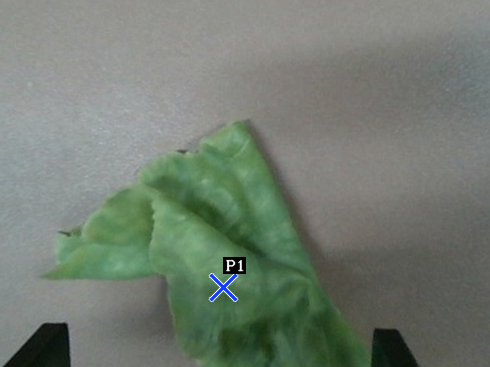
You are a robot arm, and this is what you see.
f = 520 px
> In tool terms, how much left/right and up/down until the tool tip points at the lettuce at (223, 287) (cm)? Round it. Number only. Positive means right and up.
0, 2
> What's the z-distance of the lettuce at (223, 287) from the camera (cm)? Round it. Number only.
17
